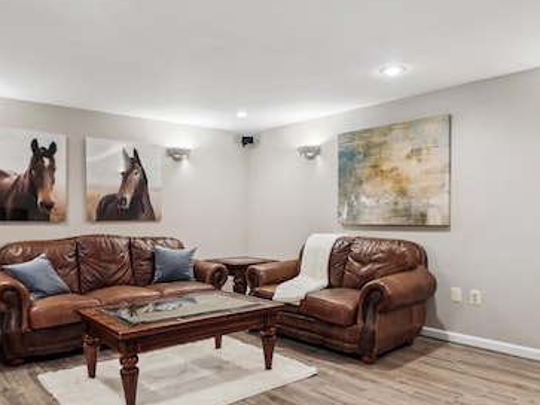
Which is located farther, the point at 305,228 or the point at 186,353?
the point at 305,228

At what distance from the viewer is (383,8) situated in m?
2.56

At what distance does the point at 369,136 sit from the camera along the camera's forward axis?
4.62m

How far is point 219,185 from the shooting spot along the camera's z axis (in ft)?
18.6

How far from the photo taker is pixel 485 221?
386 centimetres

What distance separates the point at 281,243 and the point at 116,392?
3158 mm

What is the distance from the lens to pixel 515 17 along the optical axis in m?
2.73

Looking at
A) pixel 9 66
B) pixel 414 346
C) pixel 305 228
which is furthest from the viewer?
pixel 305 228

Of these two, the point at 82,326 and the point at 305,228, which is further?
the point at 305,228

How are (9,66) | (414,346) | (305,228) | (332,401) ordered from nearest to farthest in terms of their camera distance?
1. (332,401)
2. (9,66)
3. (414,346)
4. (305,228)

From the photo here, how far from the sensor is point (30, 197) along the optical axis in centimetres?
406

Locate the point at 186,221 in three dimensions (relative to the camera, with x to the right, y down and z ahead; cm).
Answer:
(-106, 24, 530)

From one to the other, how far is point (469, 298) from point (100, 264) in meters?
3.50

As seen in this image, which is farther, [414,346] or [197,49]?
[414,346]

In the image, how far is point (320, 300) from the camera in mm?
3624

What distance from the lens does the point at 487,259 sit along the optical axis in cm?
383

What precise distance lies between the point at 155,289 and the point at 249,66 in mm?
2223

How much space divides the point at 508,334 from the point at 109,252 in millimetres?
3741

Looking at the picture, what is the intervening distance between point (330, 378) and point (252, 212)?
3155mm

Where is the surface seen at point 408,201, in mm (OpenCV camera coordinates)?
(1324, 5, 4288)

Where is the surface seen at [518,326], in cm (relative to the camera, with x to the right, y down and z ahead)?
(203, 103, 366)

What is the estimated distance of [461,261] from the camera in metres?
3.98

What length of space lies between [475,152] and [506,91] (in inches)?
21.1
